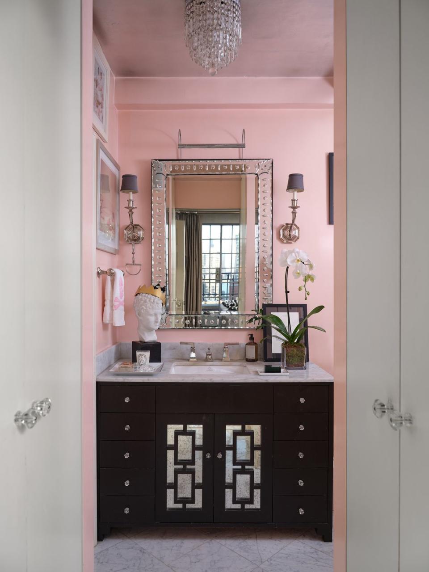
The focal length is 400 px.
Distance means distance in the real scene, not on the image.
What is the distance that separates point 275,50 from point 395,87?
1.65 m

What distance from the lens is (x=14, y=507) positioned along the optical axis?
86cm

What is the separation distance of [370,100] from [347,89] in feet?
0.68

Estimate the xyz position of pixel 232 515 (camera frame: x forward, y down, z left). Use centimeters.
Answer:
(216, 126, -10)

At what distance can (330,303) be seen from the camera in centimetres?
272

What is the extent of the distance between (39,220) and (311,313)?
172 cm

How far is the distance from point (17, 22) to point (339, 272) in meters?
1.11

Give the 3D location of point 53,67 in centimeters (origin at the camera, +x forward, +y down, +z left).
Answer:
(109, -60, 45)

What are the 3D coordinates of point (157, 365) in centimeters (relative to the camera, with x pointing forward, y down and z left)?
(240, 48, 34)

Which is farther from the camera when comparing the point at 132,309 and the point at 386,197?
the point at 132,309

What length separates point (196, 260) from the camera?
268 cm

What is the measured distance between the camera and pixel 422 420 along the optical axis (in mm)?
832

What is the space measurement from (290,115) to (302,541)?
2.65m

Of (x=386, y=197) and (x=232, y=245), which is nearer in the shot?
(x=386, y=197)

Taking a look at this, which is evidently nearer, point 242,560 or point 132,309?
point 242,560

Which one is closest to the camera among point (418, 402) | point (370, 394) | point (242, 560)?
point (418, 402)

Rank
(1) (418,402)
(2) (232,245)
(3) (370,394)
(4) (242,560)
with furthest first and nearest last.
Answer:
(2) (232,245) > (4) (242,560) > (3) (370,394) > (1) (418,402)

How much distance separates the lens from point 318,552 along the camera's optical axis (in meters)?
2.09

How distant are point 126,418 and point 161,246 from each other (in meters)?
1.13

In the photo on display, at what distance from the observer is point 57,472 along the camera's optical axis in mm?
1111

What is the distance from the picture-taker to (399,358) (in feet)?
3.08

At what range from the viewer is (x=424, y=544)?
82 centimetres

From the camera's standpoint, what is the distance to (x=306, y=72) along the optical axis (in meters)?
2.56
